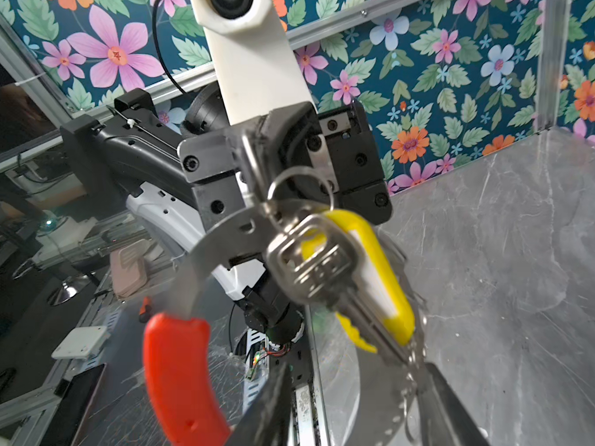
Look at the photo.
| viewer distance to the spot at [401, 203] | 69 centimeters. |
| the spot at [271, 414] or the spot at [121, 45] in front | The spot at [271, 414]. |
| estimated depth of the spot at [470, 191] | 62 centimeters. |
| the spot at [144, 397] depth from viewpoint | 60 centimeters. |
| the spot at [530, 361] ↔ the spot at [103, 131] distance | 58 centimeters. |
